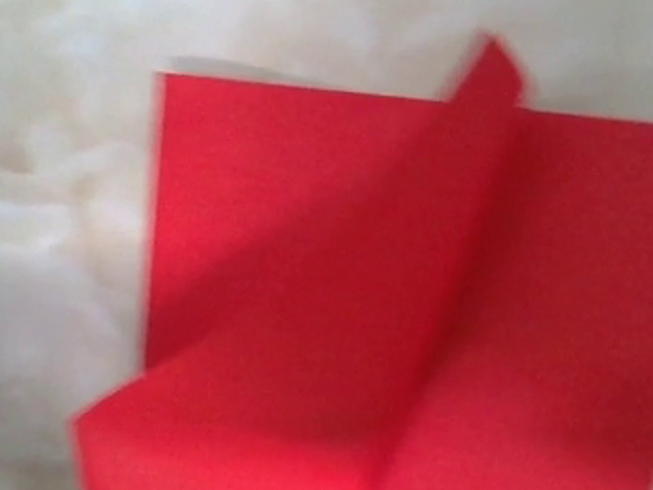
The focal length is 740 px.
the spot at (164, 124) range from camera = 138 mm.
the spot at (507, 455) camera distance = 114 mm.
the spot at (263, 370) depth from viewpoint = 124 mm.
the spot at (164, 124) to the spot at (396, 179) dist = 48 mm.
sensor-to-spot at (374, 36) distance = 120 mm.
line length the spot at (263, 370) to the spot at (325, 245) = 24 mm.
